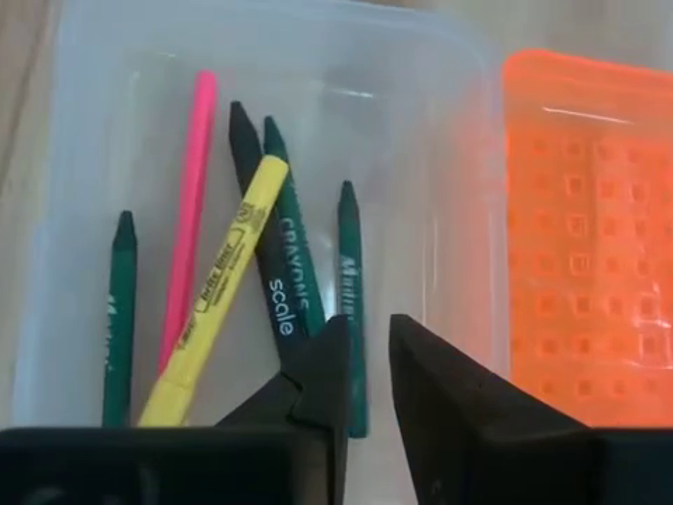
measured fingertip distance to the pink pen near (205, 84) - 10.5 centimeters.
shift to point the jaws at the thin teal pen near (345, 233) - 0.4 centimeters left, 0.5 centimeters up.
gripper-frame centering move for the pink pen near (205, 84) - 5.2 centimeters left, 5.6 centimeters up.
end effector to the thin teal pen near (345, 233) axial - 6.2 centimeters.
